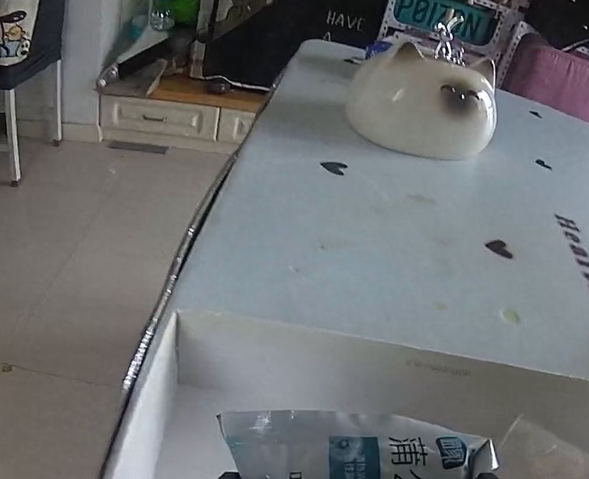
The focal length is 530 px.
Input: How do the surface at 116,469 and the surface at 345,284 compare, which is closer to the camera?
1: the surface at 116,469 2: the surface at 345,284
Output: 1
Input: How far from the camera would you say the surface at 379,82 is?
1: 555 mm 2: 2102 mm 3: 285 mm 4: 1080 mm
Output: 1
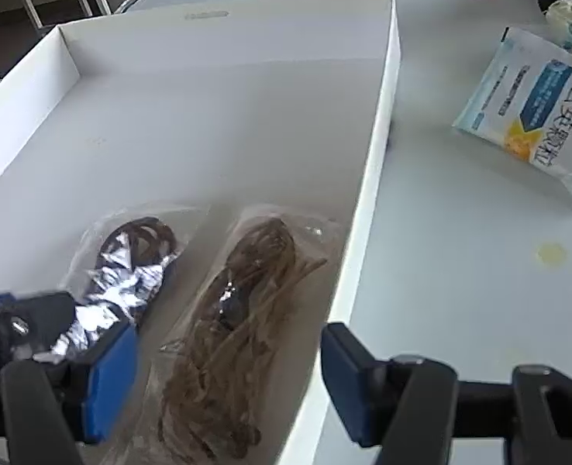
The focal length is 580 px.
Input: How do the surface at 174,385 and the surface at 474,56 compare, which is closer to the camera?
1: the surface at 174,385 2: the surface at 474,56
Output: 1
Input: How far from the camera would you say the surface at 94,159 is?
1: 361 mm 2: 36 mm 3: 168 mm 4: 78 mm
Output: 1
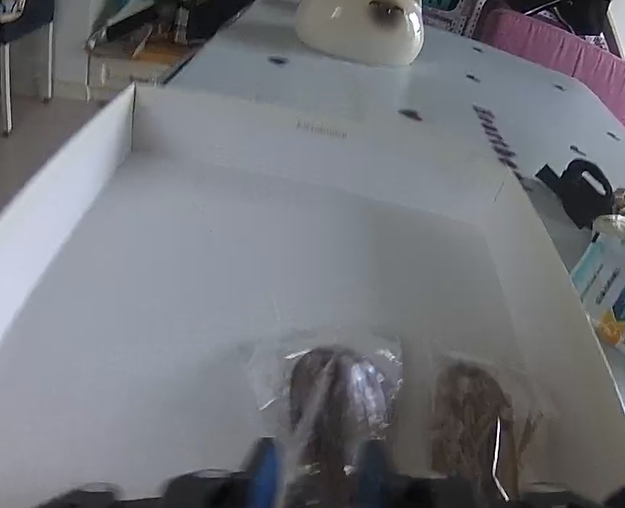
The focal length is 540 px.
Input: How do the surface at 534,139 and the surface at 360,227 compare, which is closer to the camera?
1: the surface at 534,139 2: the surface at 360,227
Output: 2
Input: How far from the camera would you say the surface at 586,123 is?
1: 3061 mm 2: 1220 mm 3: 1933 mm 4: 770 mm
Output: 4
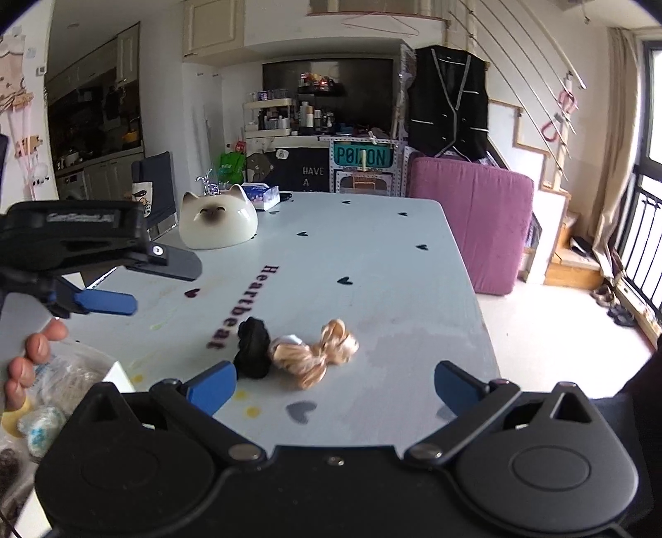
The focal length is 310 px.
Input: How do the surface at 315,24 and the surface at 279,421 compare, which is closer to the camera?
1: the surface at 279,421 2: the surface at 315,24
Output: 1
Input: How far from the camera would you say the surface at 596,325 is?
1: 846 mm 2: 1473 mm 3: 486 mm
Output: 2
